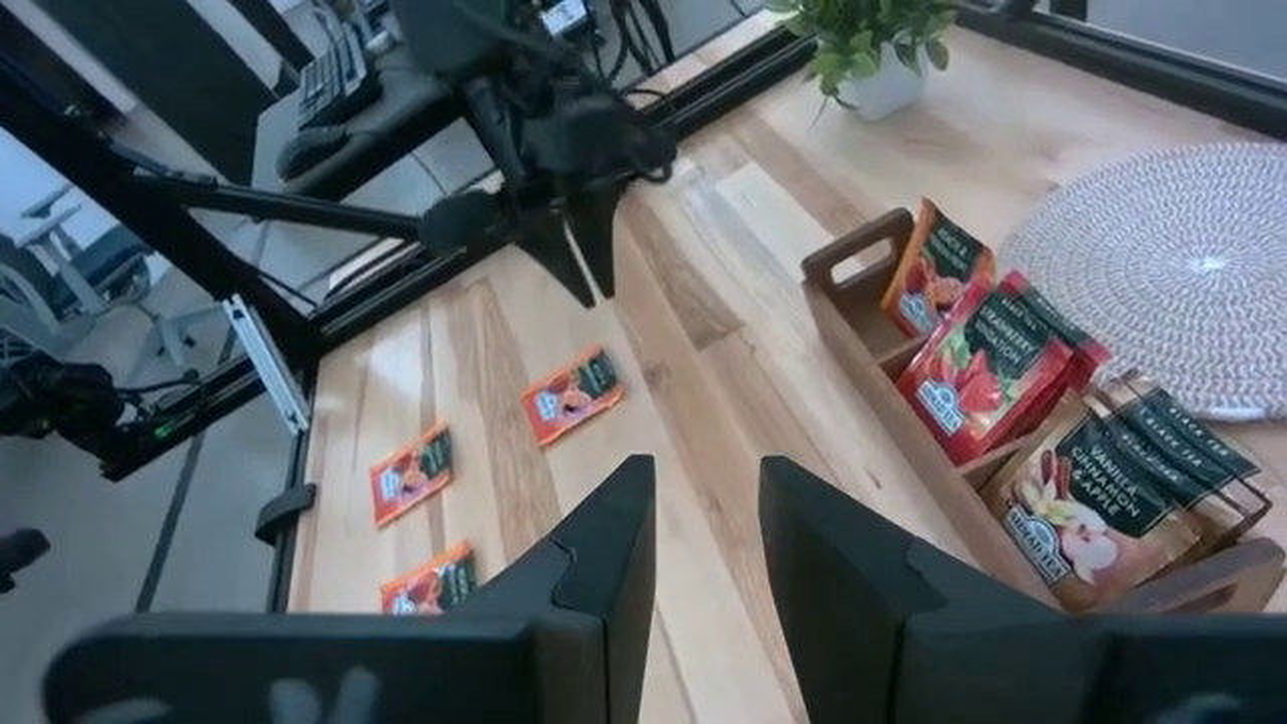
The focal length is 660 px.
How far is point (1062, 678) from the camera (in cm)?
4.0
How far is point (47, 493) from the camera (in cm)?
271.3
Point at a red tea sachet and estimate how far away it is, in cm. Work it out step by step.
Position in the image: (990, 363)
Edge pixels: (929, 425), (1032, 314)
Size in the image = √((1032 - 929)² + (425 - 314)²) = 151 px
Actual size ≈ 6.8 cm
Depth = focal length × actual size / size in the image = 660 × 6.8 / 151 = 29.7 cm
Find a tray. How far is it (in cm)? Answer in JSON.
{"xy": [1227, 584], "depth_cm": 21.8}
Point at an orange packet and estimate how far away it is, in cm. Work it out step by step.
Position in the image: (578, 391)
Edge pixels: (530, 420), (614, 370)
Size in the image = √((614 - 530)² + (420 - 370)²) = 98 px
Actual size ≈ 7.6 cm
Depth = focal length × actual size / size in the image = 660 × 7.6 / 98 = 51.2 cm
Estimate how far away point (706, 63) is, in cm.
75.1
